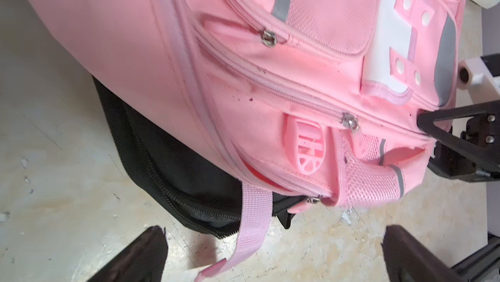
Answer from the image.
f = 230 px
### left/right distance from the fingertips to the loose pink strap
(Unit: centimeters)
left by 1.1 cm

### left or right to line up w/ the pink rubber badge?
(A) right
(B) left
A

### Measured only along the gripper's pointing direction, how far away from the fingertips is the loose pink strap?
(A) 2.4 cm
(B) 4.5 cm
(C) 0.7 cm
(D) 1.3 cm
B

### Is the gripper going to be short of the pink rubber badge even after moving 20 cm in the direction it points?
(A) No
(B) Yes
A

